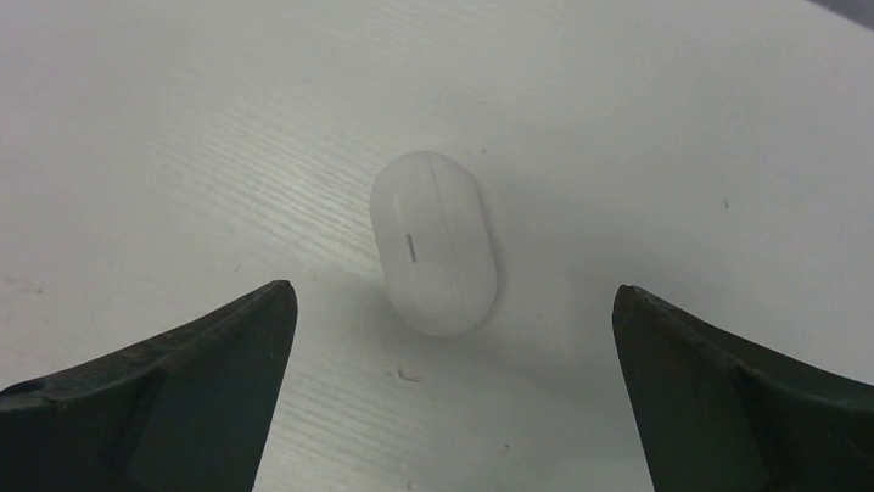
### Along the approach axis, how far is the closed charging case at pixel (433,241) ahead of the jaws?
around 0.03 m

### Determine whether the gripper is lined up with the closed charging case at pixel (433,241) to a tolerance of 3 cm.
yes

